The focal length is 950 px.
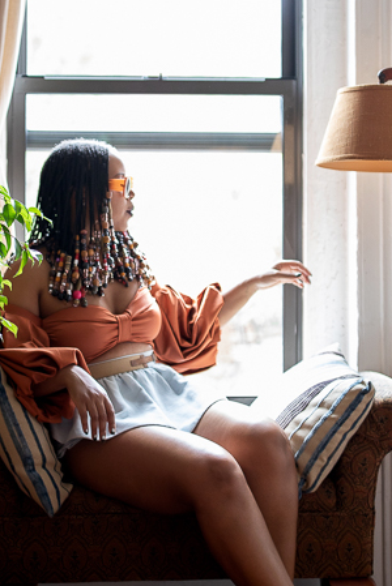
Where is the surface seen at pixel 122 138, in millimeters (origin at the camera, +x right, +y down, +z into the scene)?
(-250, -522, 3164)

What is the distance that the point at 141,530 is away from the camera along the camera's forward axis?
8.00ft

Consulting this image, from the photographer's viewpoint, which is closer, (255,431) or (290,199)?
(255,431)

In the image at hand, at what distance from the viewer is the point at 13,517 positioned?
2.41m

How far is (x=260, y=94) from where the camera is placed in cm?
320

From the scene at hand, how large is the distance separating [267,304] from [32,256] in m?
1.12

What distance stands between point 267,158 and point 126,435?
1231mm

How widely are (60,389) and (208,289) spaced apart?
720 mm

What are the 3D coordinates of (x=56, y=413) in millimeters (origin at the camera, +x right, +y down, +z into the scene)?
(-351, 301, 2401)

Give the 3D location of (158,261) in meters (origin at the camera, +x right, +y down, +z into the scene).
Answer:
(-0.13, -0.11, 3.22)

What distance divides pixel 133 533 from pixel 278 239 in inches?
47.7

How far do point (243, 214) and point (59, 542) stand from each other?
1309mm

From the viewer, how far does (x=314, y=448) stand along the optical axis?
8.05ft

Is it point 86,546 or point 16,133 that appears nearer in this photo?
point 86,546

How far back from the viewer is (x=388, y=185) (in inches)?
118

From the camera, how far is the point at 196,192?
10.6 feet

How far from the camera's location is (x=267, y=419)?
8.12 feet

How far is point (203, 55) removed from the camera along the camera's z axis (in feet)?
10.5

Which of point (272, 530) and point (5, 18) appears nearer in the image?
point (272, 530)

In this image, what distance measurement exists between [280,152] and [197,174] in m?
0.29

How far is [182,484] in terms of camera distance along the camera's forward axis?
2320mm
